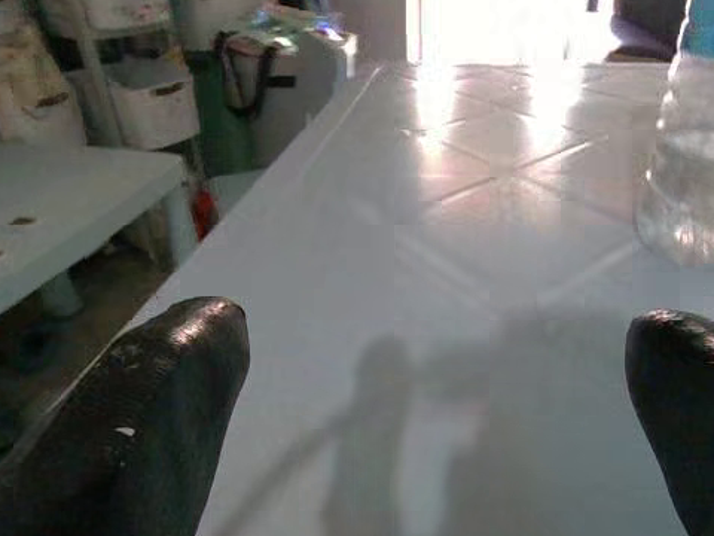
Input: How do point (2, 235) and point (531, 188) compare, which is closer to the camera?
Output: point (531, 188)
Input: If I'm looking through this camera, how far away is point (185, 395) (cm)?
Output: 7.7
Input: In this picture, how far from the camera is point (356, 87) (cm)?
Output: 63.1
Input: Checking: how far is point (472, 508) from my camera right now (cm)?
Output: 17.7
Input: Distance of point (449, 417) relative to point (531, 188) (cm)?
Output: 21.2
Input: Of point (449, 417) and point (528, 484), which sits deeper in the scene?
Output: point (449, 417)
